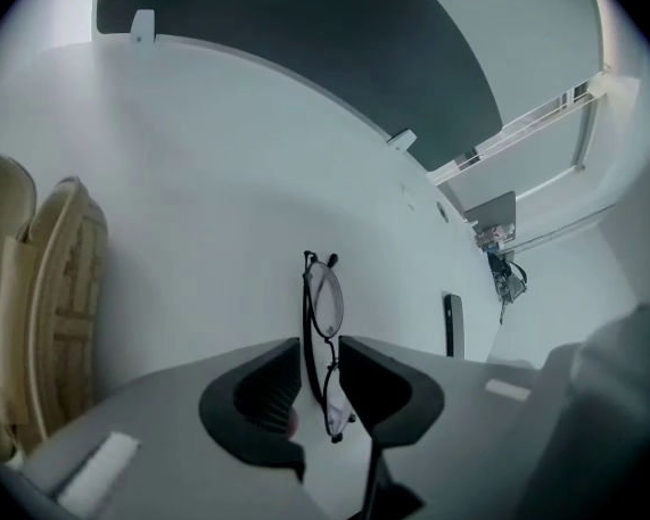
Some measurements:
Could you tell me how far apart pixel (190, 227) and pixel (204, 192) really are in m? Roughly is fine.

0.03 m

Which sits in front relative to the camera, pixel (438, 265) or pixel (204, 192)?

pixel (204, 192)

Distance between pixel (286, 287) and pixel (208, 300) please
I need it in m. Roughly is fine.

0.05 m

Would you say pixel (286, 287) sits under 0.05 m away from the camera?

no

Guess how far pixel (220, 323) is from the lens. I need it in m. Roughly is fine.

0.08 m

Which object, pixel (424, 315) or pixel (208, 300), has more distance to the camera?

pixel (424, 315)

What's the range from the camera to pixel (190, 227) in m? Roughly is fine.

0.09 m

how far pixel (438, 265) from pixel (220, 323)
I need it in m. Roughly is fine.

0.34 m

